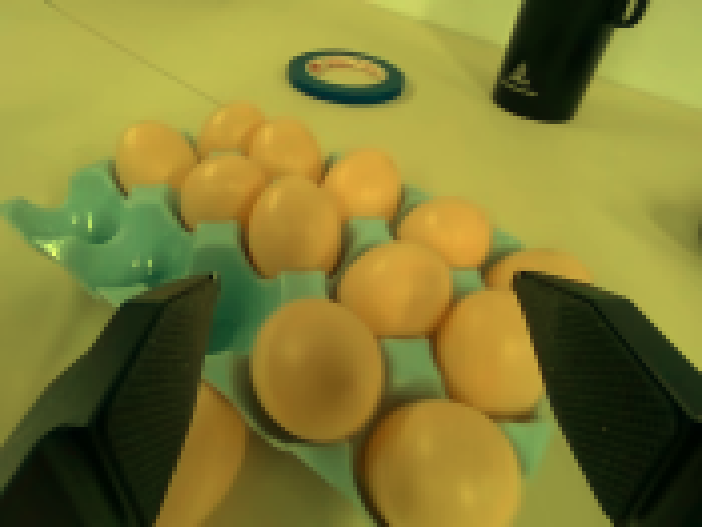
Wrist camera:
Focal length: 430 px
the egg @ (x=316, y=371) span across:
1.8 in
